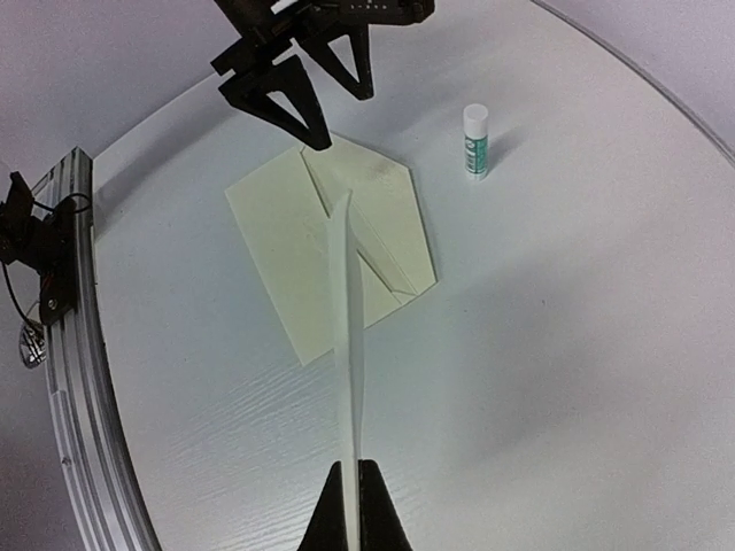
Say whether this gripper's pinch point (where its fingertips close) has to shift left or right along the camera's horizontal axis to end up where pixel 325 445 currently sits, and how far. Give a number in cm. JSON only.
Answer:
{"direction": "left", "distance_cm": 2.6}

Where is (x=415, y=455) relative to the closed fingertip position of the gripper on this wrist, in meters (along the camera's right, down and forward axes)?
(0.042, 0.081, 0.178)

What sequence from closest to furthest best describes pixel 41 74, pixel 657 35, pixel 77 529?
pixel 77 529
pixel 657 35
pixel 41 74

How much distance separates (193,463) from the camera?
0.305 meters

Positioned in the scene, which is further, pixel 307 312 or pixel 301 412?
pixel 307 312

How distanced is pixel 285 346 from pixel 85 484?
0.277 m

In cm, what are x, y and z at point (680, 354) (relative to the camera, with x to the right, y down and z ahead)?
(26.3, 6.3, 24.5)

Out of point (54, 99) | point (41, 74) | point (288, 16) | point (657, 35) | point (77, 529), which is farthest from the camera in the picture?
point (54, 99)

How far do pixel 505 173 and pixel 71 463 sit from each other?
53.9 centimetres

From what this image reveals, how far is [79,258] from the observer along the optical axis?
0.428 m

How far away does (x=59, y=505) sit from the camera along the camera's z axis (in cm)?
30.3

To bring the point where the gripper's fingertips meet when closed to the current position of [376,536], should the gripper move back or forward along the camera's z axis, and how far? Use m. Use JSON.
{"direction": "back", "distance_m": 0.033}

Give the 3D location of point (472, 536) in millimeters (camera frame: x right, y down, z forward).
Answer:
(83, 190, 237)

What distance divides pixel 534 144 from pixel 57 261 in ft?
1.936

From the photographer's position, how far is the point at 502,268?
1.022ft

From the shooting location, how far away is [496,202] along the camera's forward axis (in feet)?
1.098

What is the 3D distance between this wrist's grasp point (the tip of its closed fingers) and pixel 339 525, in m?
0.030

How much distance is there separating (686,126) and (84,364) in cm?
73.4

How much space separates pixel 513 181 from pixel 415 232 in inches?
4.16

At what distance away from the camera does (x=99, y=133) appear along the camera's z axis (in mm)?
517

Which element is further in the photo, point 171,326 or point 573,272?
point 171,326

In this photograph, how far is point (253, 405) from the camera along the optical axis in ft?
1.032

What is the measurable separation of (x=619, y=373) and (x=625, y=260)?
98mm

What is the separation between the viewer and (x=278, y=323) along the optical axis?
1.110ft

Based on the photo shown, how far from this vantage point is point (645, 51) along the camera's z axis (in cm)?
35.0

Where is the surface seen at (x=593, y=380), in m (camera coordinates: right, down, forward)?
(0.179, 0.080, 0.259)
